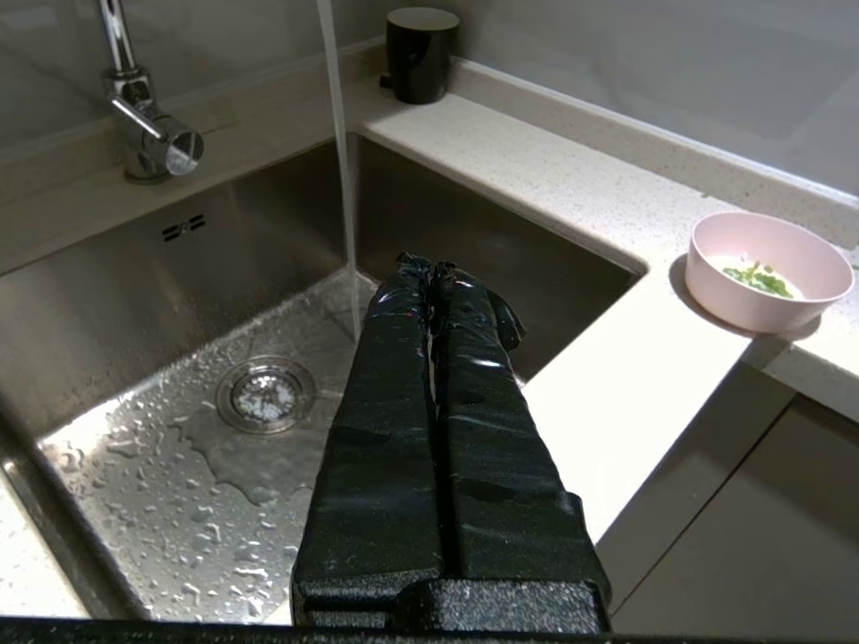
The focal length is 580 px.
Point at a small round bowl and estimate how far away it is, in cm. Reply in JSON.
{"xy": [751, 235], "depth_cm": 51.5}
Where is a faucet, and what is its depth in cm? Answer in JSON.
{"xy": [163, 144], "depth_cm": 52.5}
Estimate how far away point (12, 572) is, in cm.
31.9
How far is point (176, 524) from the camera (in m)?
0.57
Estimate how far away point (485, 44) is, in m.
0.74
